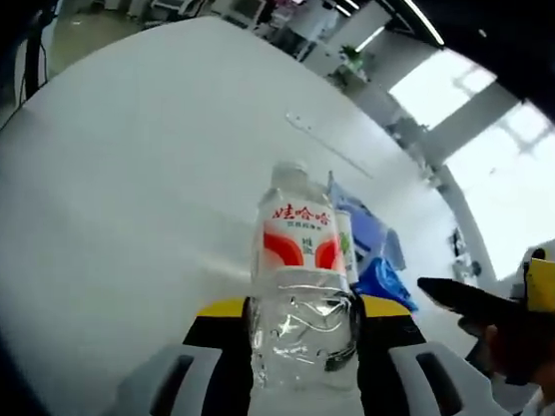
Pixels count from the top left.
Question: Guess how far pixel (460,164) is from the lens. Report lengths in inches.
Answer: It's roughly 75.3 inches from the lens.

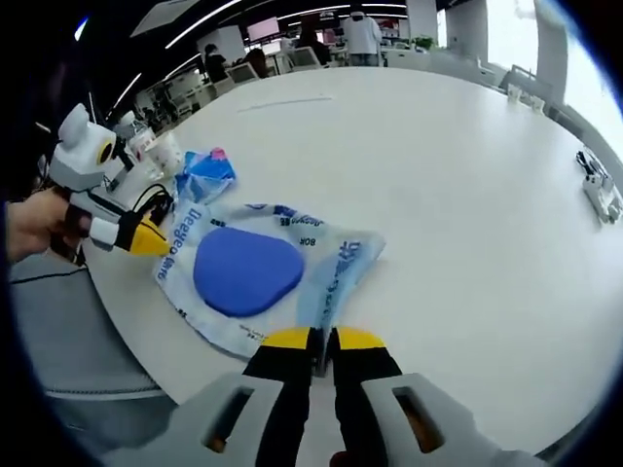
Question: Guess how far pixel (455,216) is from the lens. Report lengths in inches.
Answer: It's roughly 6.4 inches from the lens.

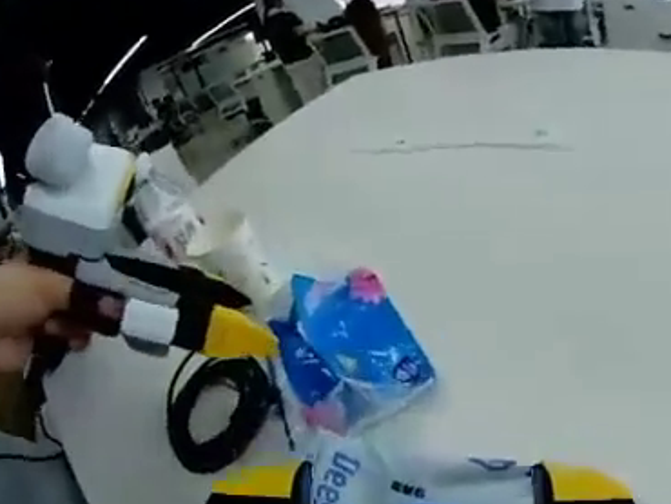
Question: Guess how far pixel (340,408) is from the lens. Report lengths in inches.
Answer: It's roughly 8.1 inches from the lens.

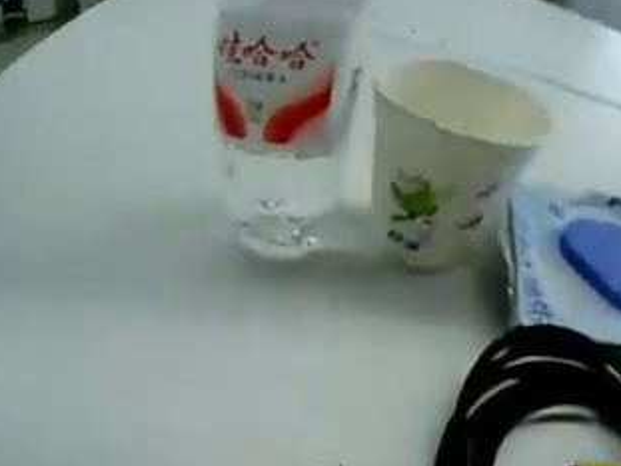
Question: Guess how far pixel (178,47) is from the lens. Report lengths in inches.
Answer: It's roughly 15.1 inches from the lens.

